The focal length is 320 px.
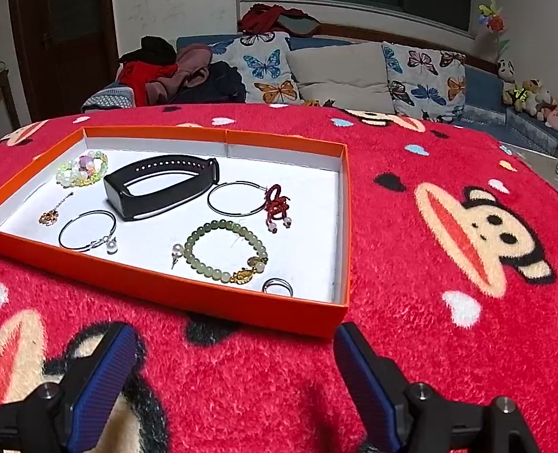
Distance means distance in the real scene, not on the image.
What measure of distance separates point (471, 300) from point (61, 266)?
0.894 ft

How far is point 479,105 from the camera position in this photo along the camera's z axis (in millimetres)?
1730

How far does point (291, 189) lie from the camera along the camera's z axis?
0.888 feet

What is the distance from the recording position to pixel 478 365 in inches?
5.81

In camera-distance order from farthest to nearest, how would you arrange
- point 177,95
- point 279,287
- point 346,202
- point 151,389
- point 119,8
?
point 119,8, point 177,95, point 346,202, point 279,287, point 151,389

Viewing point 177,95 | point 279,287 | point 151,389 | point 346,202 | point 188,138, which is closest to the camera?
point 151,389

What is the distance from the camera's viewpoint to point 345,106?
156.6 cm

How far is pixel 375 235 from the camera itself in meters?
0.237

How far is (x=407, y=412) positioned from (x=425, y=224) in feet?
0.697

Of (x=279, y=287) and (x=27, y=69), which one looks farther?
(x=27, y=69)

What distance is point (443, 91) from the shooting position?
1.617 metres

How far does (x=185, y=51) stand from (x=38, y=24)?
4.779 feet

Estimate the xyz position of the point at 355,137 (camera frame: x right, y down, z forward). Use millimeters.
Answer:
(97, -110, 378)

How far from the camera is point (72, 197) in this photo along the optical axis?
24.7 cm

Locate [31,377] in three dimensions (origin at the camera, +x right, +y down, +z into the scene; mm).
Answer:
(-129, 80, 115)

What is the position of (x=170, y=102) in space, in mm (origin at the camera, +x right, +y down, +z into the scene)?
(-498, -595, 1359)

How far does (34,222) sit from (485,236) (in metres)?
0.399

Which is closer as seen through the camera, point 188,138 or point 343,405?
point 343,405

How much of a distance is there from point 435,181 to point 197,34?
1922 millimetres

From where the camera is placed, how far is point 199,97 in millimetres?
1341

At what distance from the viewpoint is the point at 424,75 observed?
5.199 ft

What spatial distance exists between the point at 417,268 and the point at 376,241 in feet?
0.126

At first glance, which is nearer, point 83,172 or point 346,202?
point 346,202
